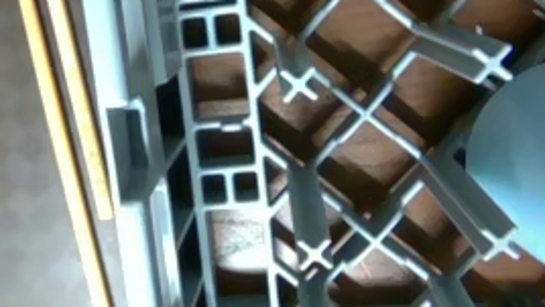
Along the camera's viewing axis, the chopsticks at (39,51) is 27.9 centimeters out.
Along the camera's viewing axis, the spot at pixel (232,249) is 30.5 centimeters out.
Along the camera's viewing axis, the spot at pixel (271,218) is 28.9 centimeters out.
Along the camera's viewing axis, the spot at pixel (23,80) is 28.4 centimeters out.
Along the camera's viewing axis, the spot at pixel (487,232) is 21.2 centimeters out.
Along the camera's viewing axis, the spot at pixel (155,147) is 22.3 centimeters out.
